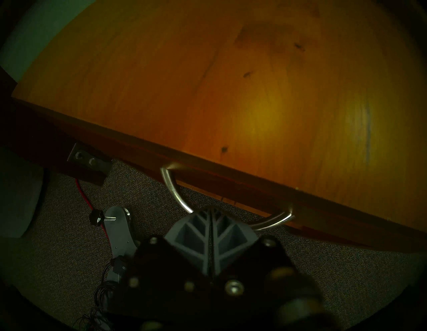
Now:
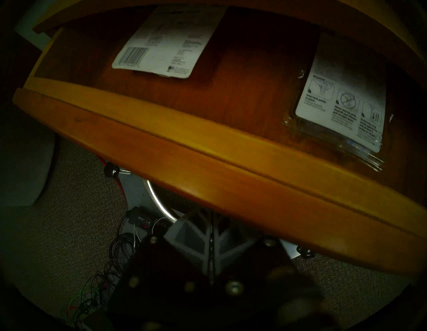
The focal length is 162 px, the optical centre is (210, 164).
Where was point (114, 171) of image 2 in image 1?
[99, 219]
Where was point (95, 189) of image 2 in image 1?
[80, 231]
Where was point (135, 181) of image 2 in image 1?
[119, 226]
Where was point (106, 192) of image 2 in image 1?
[91, 235]
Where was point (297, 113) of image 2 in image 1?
hidden
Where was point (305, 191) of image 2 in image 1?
moved
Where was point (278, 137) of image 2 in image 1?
hidden
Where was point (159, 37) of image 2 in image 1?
hidden
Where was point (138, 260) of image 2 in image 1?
on the gripper
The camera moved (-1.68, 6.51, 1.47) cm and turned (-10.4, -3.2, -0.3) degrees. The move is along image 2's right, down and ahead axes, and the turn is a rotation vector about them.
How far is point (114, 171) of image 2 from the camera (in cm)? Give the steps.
In image 1: (99, 219)
Lens distortion: too large to triangulate
Depth by eye ≈ 54.2 cm
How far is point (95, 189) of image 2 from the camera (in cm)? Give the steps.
In image 1: (80, 231)
Lens distortion: too large to triangulate
Depth by eye ≈ 75.4 cm
